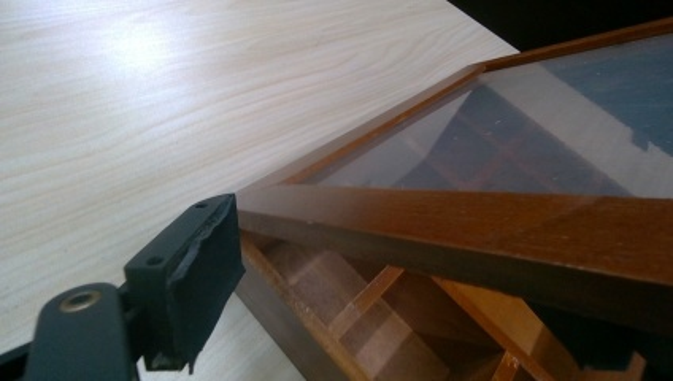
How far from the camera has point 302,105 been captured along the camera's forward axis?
0.977 ft

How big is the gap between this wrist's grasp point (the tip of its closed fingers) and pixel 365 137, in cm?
11.7

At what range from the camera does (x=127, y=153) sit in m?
0.221

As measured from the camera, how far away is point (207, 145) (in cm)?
24.3

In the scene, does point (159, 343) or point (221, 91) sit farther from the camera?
point (221, 91)

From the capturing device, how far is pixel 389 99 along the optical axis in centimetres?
34.1

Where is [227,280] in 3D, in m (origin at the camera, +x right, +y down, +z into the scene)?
(-0.028, 0.023, 0.088)

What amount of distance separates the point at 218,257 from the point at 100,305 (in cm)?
2.6

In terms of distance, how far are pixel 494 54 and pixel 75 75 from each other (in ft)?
1.585

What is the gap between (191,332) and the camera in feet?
0.233

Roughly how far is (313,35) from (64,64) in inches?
8.83

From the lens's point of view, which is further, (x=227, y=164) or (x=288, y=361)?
(x=227, y=164)

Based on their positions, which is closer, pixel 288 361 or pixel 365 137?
pixel 288 361

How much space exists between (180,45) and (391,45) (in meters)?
0.233

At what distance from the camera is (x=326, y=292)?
0.658 ft

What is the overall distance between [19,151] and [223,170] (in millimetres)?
115

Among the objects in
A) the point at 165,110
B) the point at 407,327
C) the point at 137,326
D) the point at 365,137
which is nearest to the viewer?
the point at 137,326

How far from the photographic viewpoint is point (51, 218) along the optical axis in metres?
0.185

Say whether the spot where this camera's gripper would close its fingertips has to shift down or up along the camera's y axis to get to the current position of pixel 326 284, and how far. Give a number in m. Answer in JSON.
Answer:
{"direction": "down", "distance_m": 0.048}

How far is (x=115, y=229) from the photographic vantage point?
19.1cm

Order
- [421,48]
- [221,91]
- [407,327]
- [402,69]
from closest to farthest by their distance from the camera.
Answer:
[407,327]
[221,91]
[402,69]
[421,48]

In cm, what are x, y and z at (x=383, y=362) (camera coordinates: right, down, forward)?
(2.5, 9.4, 18.7)

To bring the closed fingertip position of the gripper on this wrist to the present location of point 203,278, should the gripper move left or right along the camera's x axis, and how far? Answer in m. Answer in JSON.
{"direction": "left", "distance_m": 0.039}

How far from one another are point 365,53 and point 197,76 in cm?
18.7

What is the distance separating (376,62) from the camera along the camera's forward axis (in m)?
0.376

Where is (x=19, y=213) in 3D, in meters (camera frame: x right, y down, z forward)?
(-0.169, 0.012, 0.182)

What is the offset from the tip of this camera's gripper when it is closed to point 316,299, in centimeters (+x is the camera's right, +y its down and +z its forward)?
(-2.1, 5.4, 8.3)
